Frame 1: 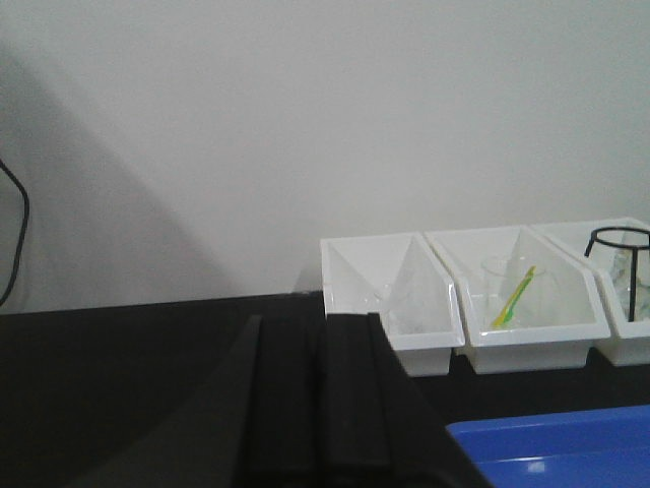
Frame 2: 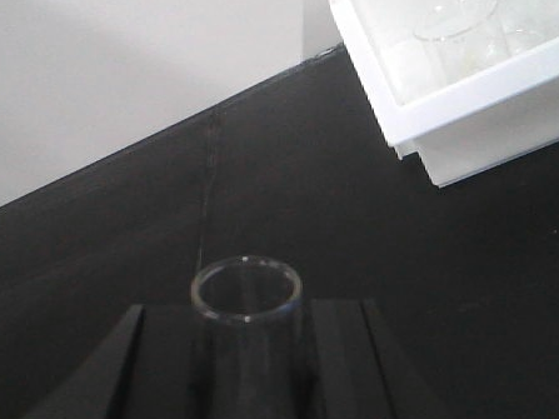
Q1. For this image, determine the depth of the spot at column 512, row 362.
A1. 0.259 metres.

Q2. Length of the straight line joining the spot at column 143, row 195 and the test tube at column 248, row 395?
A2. 0.468 metres.

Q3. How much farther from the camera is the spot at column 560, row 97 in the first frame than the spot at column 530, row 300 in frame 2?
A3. 0.477 metres.

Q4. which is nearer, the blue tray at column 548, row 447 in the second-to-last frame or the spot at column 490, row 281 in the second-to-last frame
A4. The blue tray at column 548, row 447 in the second-to-last frame.

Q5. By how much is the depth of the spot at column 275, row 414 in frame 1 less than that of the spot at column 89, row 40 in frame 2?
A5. 0.480 metres.

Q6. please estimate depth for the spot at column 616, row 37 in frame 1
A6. 0.727 metres.

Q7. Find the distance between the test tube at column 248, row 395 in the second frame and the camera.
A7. 0.093 metres.

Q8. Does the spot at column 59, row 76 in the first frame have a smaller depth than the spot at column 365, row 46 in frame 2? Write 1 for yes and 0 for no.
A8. 0

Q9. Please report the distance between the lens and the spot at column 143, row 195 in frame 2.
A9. 0.544 metres.

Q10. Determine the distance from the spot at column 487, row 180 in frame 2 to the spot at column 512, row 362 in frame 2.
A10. 0.120 metres.

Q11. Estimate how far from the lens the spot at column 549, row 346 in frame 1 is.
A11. 0.570 metres.

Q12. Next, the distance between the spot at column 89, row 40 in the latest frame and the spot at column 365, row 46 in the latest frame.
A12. 0.327 metres.

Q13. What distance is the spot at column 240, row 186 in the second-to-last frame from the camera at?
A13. 0.799 metres.

